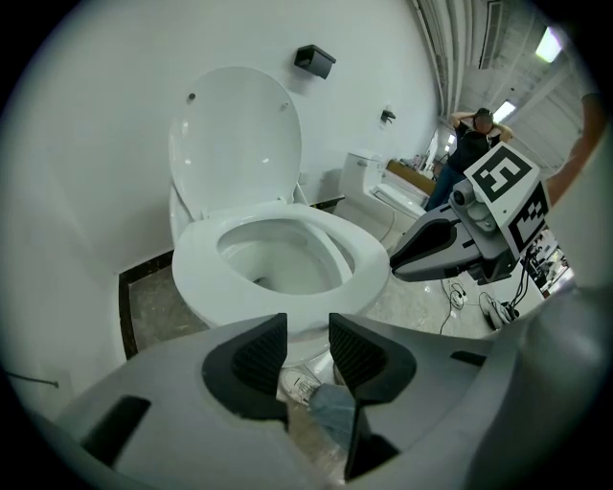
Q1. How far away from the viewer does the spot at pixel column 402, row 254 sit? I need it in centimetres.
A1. Roughly 16.8 cm.

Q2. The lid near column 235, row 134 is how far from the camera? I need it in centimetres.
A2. Roughly 30.8 cm.

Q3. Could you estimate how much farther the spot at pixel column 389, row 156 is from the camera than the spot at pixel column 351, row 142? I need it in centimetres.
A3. Roughly 67.4 cm.

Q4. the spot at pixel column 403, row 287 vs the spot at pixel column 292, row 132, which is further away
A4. The spot at pixel column 403, row 287.

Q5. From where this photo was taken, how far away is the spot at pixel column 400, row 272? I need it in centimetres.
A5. Roughly 15.3 cm.

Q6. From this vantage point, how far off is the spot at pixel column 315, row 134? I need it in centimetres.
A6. Roughly 81.0 cm.

